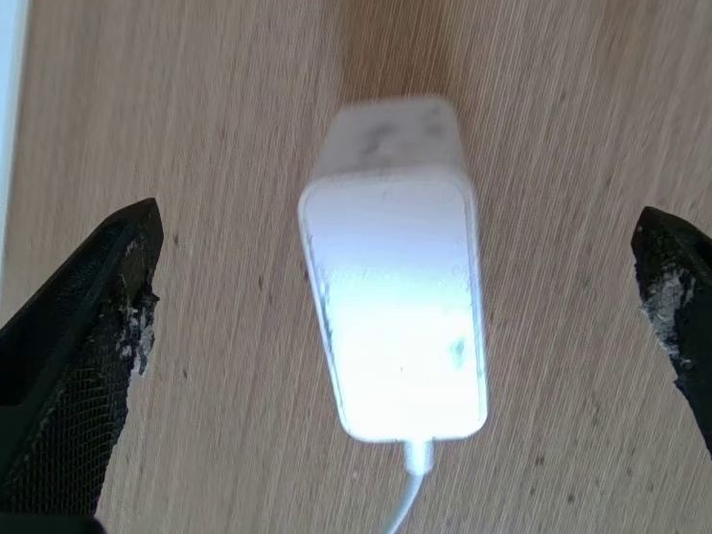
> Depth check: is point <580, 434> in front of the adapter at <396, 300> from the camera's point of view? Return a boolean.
False
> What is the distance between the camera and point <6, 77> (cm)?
14.6 cm.
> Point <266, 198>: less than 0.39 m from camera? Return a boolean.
True
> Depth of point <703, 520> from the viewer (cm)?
15.9 cm.
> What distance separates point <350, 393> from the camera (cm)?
11.7 cm.
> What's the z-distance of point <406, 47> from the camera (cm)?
14.5 cm.
